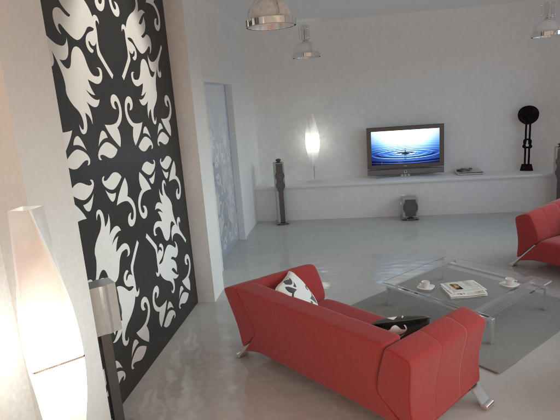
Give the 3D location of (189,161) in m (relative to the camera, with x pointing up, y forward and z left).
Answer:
(0.52, 5.17, 0.96)

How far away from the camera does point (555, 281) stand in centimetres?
535

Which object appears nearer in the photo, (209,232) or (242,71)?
(209,232)

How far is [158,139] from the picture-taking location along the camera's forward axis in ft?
15.0

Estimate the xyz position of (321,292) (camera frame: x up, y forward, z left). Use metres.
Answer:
(-0.75, 4.41, -0.38)

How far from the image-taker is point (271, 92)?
911cm

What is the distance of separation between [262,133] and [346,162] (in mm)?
1717

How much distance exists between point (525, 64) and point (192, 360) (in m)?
7.55

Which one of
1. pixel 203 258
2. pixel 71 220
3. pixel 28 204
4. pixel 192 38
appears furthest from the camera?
pixel 203 258

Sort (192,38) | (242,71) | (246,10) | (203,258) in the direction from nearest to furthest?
(192,38)
(203,258)
(246,10)
(242,71)

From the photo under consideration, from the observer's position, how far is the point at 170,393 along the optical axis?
3.79m

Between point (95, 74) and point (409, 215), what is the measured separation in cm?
609

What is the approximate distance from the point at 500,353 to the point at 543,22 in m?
4.23

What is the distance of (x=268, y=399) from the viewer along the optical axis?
3.62 meters

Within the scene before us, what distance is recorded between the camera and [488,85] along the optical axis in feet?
28.1

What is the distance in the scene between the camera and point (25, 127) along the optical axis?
2424 mm

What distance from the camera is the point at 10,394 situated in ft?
8.29

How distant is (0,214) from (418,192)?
7228 mm

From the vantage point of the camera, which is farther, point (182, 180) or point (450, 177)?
point (450, 177)

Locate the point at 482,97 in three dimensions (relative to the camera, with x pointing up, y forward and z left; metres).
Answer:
(2.01, 8.62, -3.59)

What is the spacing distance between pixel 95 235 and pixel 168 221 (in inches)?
53.5

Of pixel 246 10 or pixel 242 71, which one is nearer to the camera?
pixel 246 10

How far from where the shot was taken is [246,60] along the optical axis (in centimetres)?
865
